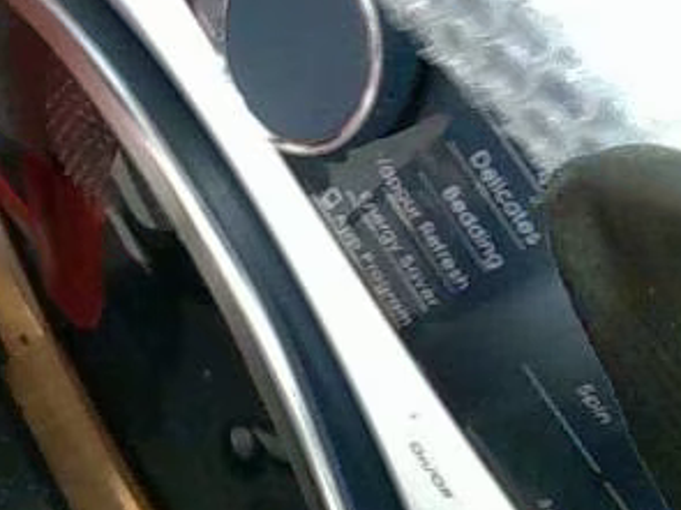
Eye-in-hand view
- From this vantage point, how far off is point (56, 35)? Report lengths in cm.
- 28.9 cm
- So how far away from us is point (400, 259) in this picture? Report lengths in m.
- 0.210 m
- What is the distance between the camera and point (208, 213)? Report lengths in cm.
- 25.9 cm
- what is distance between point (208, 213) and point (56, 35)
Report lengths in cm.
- 8.5 cm
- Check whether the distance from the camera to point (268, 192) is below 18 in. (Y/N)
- Y
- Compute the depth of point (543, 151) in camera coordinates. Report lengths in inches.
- 5.8 in
